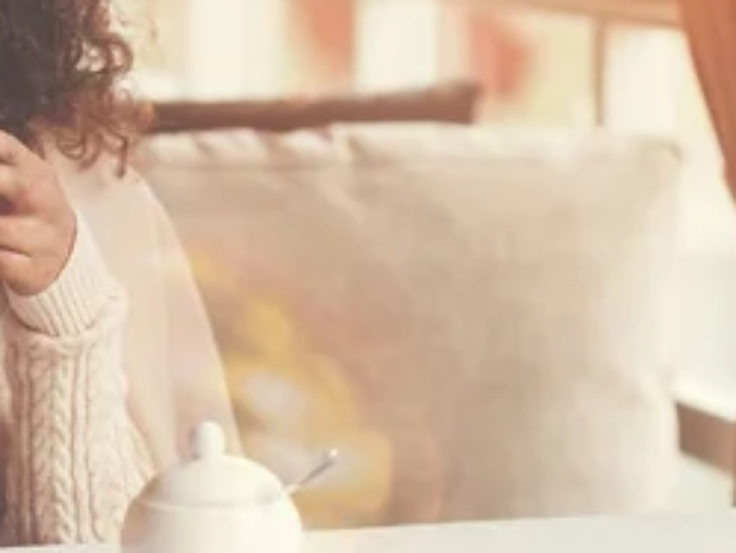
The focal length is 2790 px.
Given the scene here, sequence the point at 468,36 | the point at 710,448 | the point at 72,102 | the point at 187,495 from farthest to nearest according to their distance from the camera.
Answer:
the point at 468,36
the point at 710,448
the point at 72,102
the point at 187,495

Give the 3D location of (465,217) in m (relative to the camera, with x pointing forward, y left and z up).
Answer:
(2.53, -0.09, 0.05)

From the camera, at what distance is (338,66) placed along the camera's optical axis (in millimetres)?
4334

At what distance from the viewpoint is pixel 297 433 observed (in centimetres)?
249

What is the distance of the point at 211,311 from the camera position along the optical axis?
2462mm

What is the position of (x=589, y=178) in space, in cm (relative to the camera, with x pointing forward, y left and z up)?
(257, -20, 9)

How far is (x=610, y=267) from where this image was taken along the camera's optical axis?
8.45ft

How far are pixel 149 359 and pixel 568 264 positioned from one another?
1.72ft

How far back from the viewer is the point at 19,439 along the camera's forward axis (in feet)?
6.57

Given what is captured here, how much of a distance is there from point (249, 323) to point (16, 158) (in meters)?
0.75

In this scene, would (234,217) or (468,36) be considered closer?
(234,217)

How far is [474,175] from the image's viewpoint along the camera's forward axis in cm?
253

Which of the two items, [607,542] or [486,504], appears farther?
[486,504]

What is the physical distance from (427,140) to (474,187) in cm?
6

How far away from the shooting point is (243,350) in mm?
2461

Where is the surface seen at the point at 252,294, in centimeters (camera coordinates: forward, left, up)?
(247, 10, -2)

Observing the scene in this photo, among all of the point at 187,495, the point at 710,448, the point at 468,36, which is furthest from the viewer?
the point at 468,36

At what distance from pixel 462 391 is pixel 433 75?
1638 mm

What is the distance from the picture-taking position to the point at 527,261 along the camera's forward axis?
2541 mm

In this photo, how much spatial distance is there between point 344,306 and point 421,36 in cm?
168

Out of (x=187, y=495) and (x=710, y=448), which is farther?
(x=710, y=448)

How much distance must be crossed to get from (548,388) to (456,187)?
20cm

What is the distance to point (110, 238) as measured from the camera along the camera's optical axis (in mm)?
2164
